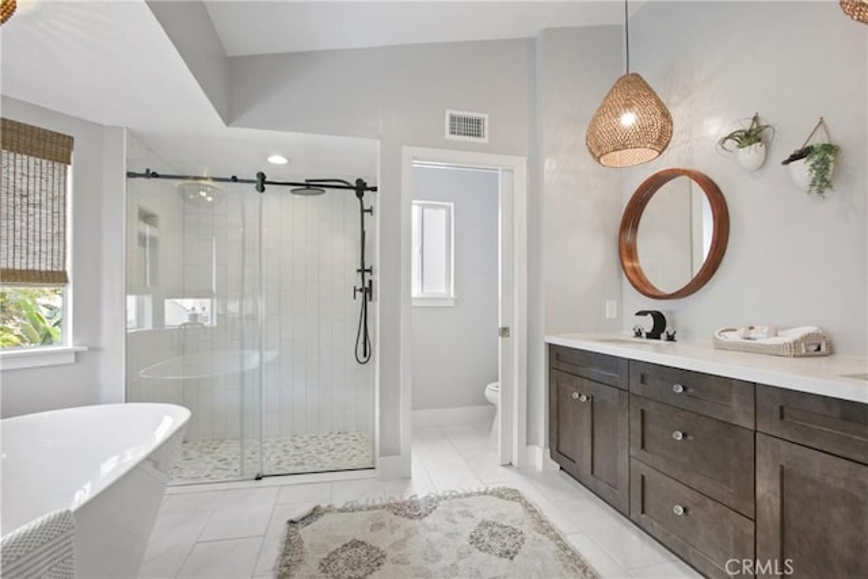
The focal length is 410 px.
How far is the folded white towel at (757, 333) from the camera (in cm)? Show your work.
Endpoints: (738, 333), (777, 332)
Actual span ≈ 17.8 cm
Span in pixels = sqrt((777 - 738)^2 + (333 - 332)^2) = 39 px
Distance from the camera = focal length * actual span / span in pixels = 410 * 17.8 / 39 = 187.1 cm
